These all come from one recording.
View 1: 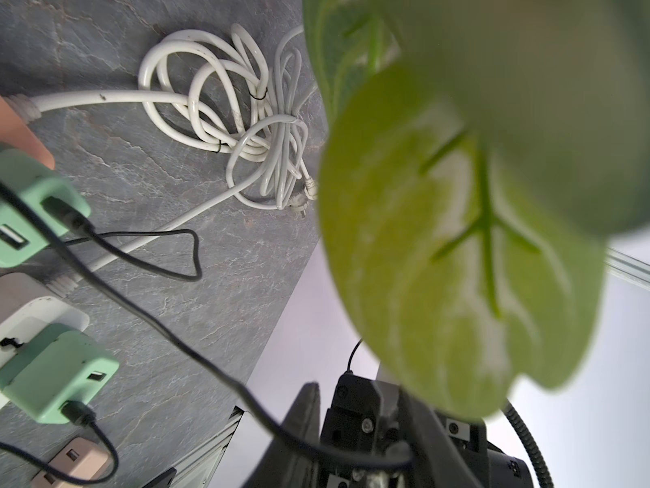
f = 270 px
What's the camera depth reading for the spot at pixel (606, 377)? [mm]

566 mm

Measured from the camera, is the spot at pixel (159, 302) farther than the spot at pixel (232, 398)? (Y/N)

N

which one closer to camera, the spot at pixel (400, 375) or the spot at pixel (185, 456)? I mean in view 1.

the spot at pixel (400, 375)

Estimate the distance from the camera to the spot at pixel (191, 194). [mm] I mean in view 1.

300 mm

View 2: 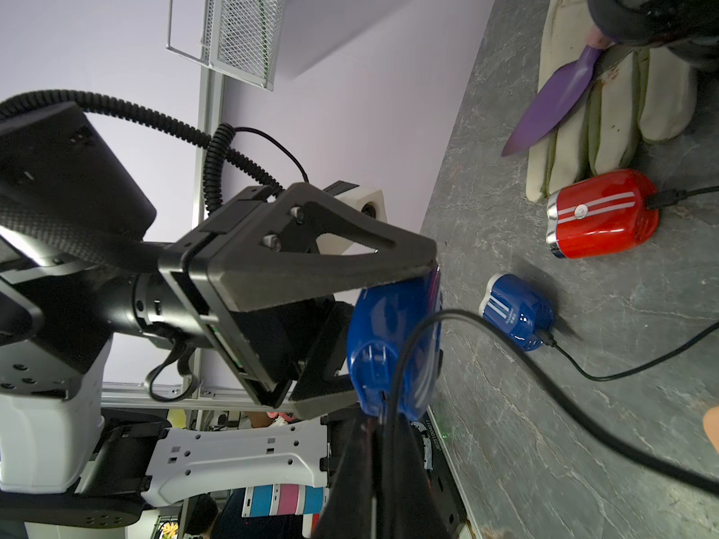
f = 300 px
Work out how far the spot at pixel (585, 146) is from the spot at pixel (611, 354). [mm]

158 mm

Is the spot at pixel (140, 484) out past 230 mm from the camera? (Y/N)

Y

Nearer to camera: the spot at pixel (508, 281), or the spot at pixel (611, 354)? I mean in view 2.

the spot at pixel (611, 354)

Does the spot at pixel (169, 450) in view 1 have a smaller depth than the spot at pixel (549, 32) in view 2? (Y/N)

N

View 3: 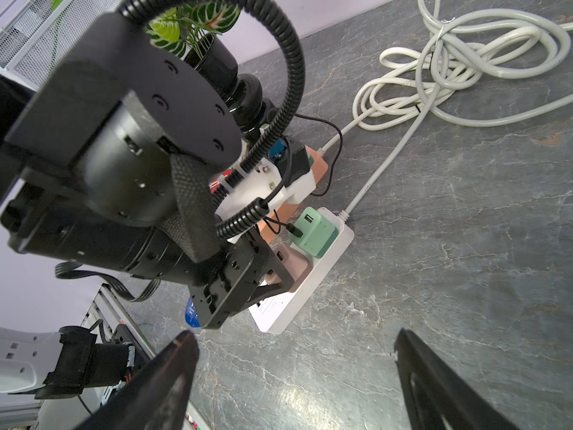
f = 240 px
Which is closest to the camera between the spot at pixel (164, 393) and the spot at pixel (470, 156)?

the spot at pixel (164, 393)

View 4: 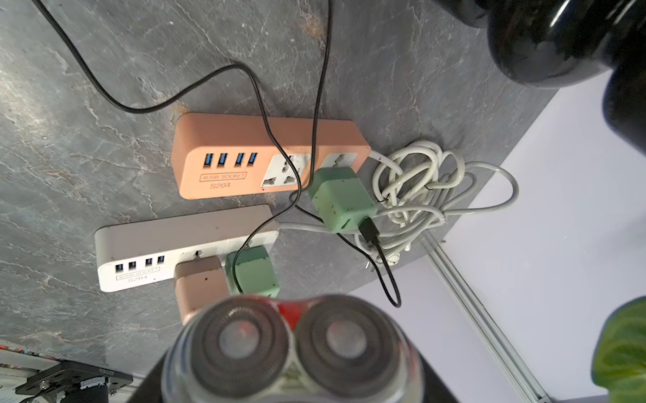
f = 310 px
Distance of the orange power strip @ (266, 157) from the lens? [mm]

216 mm

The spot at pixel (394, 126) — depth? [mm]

323 mm

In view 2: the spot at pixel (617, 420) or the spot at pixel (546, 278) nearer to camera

the spot at pixel (617, 420)

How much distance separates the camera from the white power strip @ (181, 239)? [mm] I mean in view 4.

257 mm

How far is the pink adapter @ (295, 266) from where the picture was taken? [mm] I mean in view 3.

257 mm

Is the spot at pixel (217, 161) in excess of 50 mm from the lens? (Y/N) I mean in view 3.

Y

